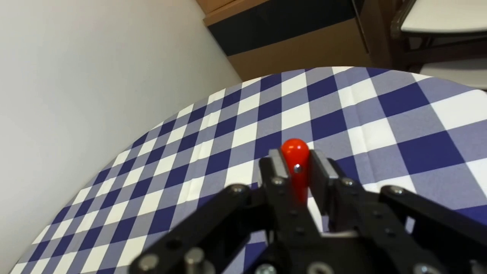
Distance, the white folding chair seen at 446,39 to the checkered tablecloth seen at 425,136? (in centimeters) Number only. 56
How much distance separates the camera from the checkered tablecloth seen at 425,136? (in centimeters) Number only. 27
